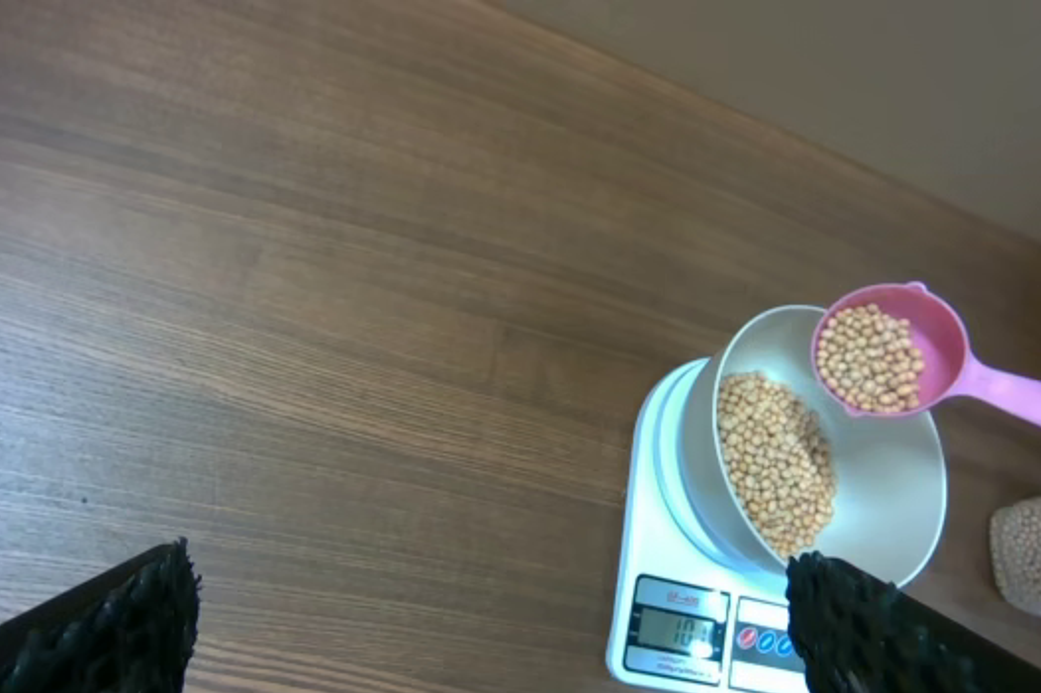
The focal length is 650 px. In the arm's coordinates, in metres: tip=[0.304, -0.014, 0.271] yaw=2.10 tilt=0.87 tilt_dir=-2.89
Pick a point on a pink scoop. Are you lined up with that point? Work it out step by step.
Pink scoop: pixel (956, 375)
Going straight down, the gripper lands at: (347, 599)
Error right in the image ≈ 0.272 m
Error up in the image ≈ 0.105 m
Image right, in the arm's axes = (cos(yaw), sin(yaw)) = (cos(2.10), sin(2.10)) = (-0.505, 0.863)
Image up, in the arm's axes = (-sin(yaw), cos(yaw)) = (-0.863, -0.505)
Move = error right · image right + error up · image up = 0.272 · (-0.505, 0.863) + 0.105 · (-0.863, -0.505) = (-0.228, 0.182) m
New position = tip + move = (0.304, -0.014) + (-0.228, 0.182) = (0.076, 0.168) m
Length of the move = √((-0.228)² + 0.182²) = 0.292 m
Lined up (within 0.02 m)? 0.292 ≥ 0.02, so no
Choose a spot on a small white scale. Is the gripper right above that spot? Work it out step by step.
Small white scale: pixel (697, 640)
Going straight down, the gripper lands at: (347, 599)
Error right in the image ≈ 0.209 m
Error up in the image ≈ -0.021 m
Image right, in the arm's axes = (cos(yaw), sin(yaw)) = (cos(2.10), sin(2.10)) = (-0.505, 0.863)
Image up, in the arm's axes = (-sin(yaw), cos(yaw)) = (-0.863, -0.505)
Move = error right · image right + error up · image up = 0.209 · (-0.505, 0.863) + (-0.021) · (-0.863, -0.505) = (-0.087, 0.191) m
New position = tip + move = (0.304, -0.014) + (-0.087, 0.191) = (0.217, 0.177) m
Length of the move = √((-0.087)² + 0.191²) = 0.210 m
Lined up (within 0.02 m)? 0.210 ≥ 0.02, so no
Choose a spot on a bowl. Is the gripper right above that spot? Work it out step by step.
Bowl: pixel (883, 533)
Going straight down, the gripper lands at: (347, 599)
Error right in the image ≈ 0.311 m
Error up in the image ≈ 0.039 m
Image right, in the arm's axes = (cos(yaw), sin(yaw)) = (cos(2.10), sin(2.10)) = (-0.505, 0.863)
Image up, in the arm's axes = (-sin(yaw), cos(yaw)) = (-0.863, -0.505)
Move = error right · image right + error up · image up = 0.311 · (-0.505, 0.863) + 0.039 · (-0.863, -0.505) = (-0.191, 0.249) m
New position = tip + move = (0.304, -0.014) + (-0.191, 0.249) = (0.113, 0.235) m
Length of the move = √((-0.191)² + 0.249²) = 0.314 m
Lined up (within 0.02 m)? 0.314 ≥ 0.02, so no
